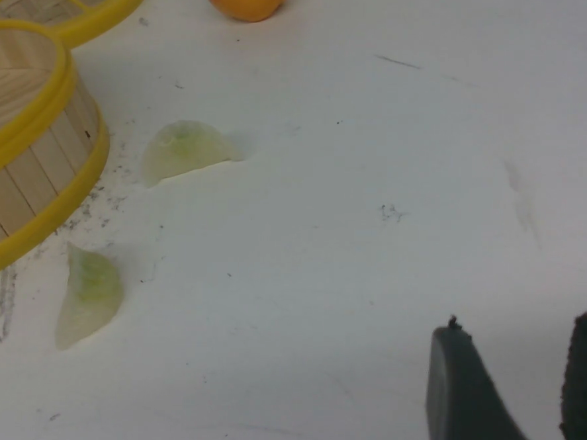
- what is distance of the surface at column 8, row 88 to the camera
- 0.444 m
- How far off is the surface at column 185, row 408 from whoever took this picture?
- 0.255 m
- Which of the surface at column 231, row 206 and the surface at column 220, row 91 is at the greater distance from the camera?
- The surface at column 220, row 91
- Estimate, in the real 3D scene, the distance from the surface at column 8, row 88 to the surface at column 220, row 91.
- 0.157 m
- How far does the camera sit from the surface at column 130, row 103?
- 0.454 m
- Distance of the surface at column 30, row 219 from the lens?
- 0.343 m
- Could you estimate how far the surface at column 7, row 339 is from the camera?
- 0.302 m
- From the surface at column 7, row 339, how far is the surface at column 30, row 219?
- 0.074 m
